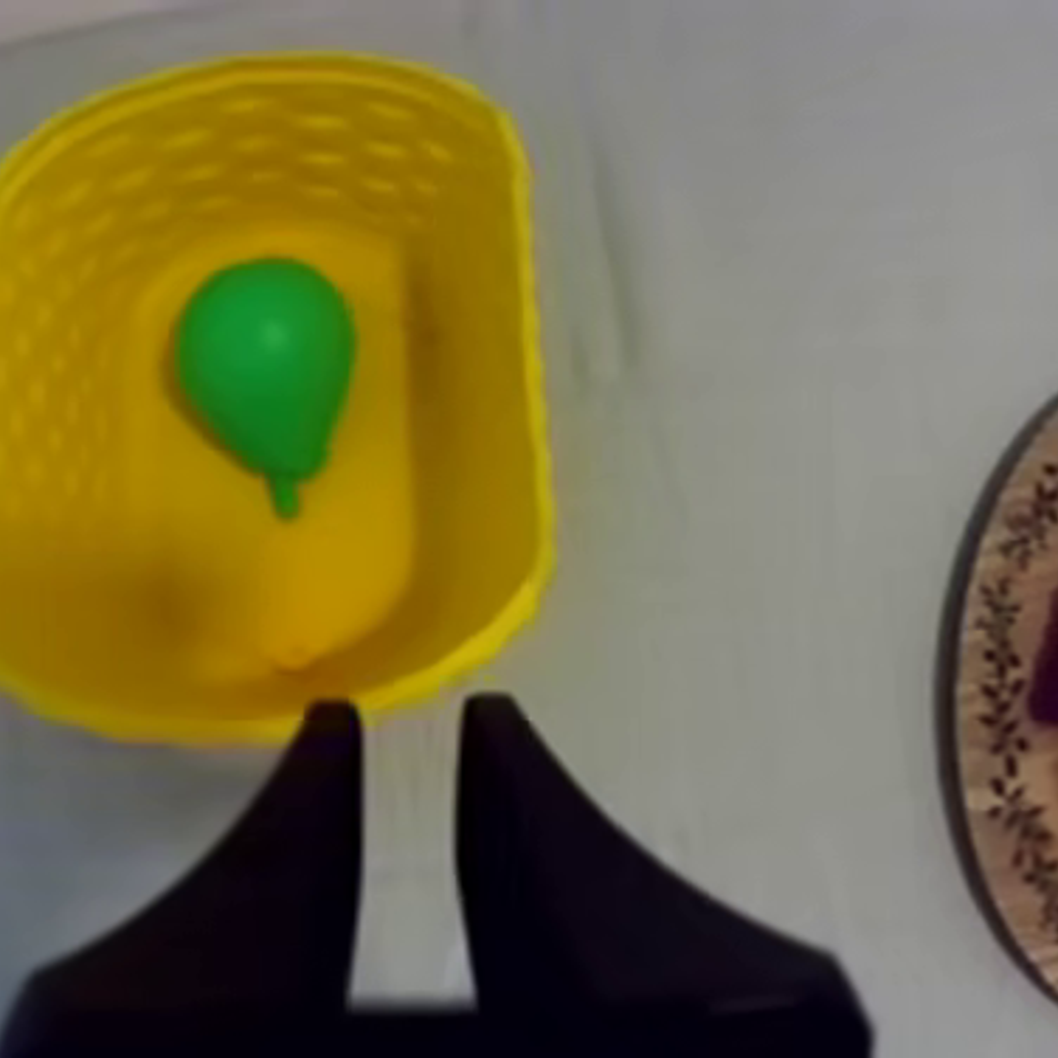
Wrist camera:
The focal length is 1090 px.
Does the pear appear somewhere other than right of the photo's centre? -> Yes
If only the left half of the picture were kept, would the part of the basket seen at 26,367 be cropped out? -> No
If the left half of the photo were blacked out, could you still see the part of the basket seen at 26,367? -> No
